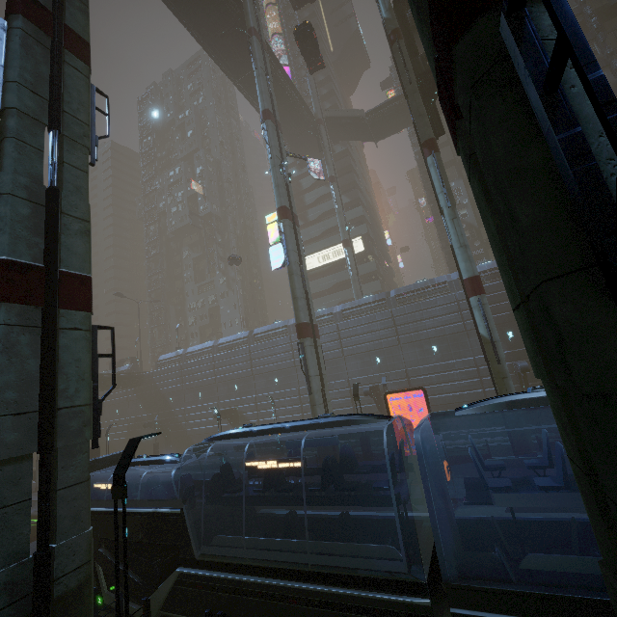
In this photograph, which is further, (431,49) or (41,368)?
(41,368)

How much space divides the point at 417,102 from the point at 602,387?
73.9 feet

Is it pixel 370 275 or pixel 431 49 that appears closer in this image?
pixel 431 49

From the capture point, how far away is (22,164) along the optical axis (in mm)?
8266

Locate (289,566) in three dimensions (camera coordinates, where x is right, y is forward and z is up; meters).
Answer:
(-0.45, 7.30, -6.11)

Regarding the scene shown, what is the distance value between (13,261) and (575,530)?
1408 cm

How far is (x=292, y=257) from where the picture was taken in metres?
22.1

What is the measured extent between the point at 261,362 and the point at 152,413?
20.9 metres

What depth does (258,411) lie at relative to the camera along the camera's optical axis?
36.8 meters

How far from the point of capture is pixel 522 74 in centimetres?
257

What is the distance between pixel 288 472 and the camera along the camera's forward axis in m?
9.46

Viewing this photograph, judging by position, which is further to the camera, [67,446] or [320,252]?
[320,252]

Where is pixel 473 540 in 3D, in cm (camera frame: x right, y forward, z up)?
(421, 785, -590)

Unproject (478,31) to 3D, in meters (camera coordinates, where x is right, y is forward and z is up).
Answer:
(1.60, 2.90, 2.61)

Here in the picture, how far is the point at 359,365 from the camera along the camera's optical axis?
105 ft

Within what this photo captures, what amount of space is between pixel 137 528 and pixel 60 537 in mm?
3138

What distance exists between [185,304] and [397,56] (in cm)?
5684

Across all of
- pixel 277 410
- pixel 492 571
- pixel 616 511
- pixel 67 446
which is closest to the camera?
pixel 616 511

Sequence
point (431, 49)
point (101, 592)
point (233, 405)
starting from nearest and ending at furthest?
point (431, 49), point (101, 592), point (233, 405)

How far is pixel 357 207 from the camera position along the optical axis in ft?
155

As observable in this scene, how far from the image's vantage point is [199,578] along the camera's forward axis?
8.34m

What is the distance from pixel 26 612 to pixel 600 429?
10186 millimetres

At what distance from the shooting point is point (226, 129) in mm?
74688
